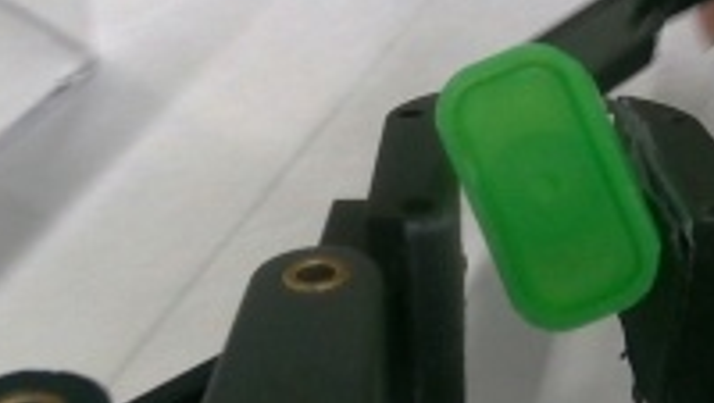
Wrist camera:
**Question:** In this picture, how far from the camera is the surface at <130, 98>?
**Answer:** 0.203 meters

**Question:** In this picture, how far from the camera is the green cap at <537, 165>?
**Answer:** 0.083 meters

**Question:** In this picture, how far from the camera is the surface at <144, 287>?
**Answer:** 0.176 meters

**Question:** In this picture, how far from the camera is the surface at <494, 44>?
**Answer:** 0.240 meters

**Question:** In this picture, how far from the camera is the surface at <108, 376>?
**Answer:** 0.163 meters

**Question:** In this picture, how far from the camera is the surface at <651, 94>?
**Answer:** 0.243 meters

